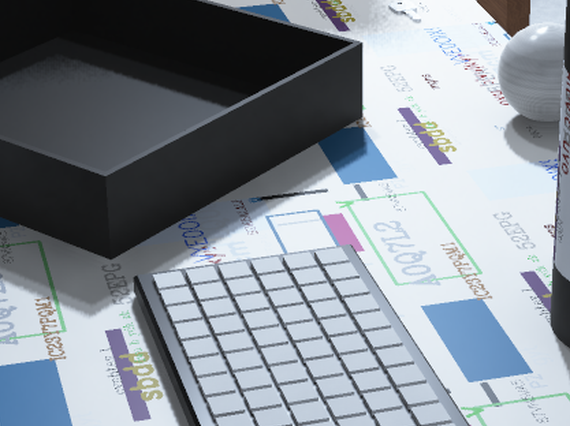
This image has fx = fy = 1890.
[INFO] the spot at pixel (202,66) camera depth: 4.5 feet
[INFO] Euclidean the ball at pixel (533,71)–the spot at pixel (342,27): 0.8 feet
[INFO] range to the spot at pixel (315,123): 4.1 feet
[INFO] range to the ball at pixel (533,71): 4.1 feet
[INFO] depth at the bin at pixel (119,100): 4.3 feet
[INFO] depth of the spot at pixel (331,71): 4.1 feet
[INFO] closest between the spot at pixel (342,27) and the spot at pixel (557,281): the spot at pixel (557,281)
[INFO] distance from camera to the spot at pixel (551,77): 4.1 feet
